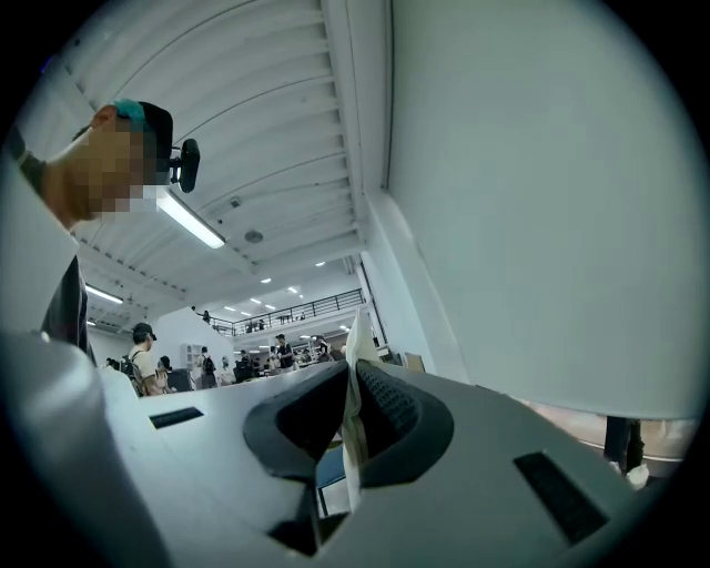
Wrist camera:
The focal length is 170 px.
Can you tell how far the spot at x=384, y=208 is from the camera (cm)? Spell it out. one hundred forty-five centimetres
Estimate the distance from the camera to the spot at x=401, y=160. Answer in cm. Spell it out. one hundred three centimetres
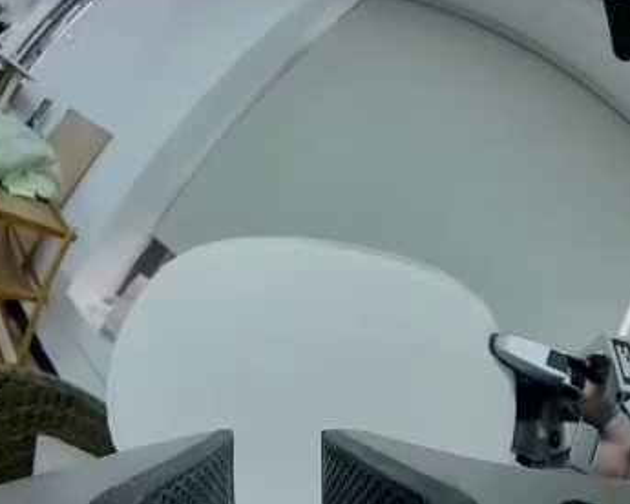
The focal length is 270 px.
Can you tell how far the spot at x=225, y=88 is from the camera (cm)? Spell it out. ninety-eight centimetres
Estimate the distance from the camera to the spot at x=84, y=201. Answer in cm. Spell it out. ninety centimetres
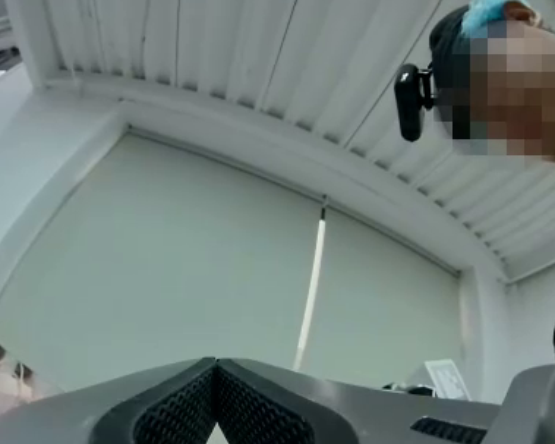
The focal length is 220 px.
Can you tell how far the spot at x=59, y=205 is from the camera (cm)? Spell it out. ninety-six centimetres
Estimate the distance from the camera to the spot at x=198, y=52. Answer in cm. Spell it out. one hundred twenty-nine centimetres
